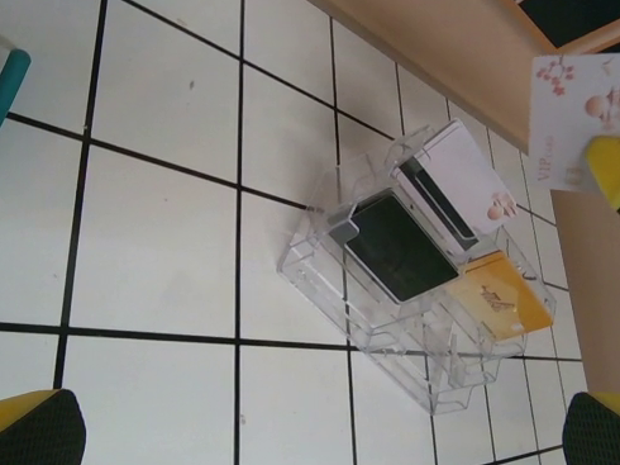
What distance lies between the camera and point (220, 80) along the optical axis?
0.342 meters

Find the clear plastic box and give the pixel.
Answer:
(395, 337)

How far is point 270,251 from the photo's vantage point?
33.6 cm

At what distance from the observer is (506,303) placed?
385 mm

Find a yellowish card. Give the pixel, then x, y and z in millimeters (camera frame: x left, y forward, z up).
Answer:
[496,299], at (-144, 383, -52)

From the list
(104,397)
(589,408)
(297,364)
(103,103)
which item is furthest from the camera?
(297,364)

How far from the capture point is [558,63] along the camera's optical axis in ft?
0.879

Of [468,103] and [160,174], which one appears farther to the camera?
[468,103]

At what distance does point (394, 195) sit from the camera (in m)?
0.318

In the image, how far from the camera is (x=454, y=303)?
1.263 feet

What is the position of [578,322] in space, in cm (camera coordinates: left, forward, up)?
(-41.2, 75.6, -13.8)

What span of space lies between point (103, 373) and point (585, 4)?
0.560 m

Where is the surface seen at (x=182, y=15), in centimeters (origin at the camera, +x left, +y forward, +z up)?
(8.5, 33.3, 14.4)

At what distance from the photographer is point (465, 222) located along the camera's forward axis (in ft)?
1.170

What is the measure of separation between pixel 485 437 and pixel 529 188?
0.388 meters

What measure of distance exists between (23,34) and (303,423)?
0.271m

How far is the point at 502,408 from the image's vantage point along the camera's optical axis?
50.4cm

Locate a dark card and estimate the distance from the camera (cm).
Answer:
(399,248), 34.1 cm

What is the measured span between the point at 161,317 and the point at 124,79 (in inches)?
5.45

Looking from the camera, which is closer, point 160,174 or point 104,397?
point 104,397
